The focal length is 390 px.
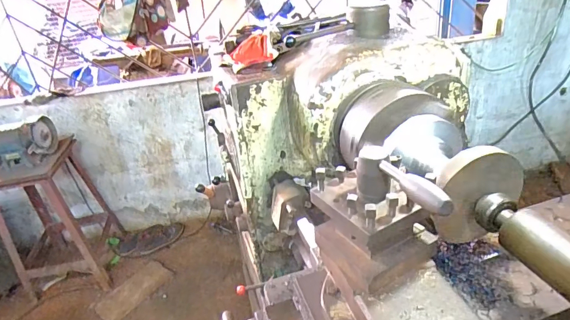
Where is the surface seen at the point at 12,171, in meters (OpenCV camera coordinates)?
(-1.195, 0.049, 1.719)

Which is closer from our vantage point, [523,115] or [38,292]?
[38,292]

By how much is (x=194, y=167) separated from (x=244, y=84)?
1.41 m

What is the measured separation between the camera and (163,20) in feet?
6.41

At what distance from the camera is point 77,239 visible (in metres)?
1.89

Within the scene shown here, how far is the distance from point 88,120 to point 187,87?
0.54 m

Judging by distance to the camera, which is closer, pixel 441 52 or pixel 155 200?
pixel 441 52

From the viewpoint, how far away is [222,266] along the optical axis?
2.12 meters

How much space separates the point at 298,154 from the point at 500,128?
1862 millimetres

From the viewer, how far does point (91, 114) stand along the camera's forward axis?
202.7 centimetres

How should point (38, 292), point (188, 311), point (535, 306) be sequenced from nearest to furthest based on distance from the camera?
1. point (535, 306)
2. point (188, 311)
3. point (38, 292)

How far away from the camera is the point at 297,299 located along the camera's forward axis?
0.70 meters

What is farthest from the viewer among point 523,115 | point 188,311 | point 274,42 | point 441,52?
point 523,115

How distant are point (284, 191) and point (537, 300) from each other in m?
0.59

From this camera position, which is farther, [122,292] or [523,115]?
[523,115]

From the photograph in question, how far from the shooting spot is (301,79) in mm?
929

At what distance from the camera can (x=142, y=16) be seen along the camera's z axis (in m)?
1.85

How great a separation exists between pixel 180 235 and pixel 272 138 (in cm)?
152.8

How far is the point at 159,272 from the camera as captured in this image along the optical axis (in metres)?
2.12

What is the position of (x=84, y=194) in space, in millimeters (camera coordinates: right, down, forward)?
(-1141, 197, 2237)

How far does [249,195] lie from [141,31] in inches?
47.34

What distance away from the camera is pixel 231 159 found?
1.10 m

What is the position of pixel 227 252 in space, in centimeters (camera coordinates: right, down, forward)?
(-32.2, 51.8, 219.9)
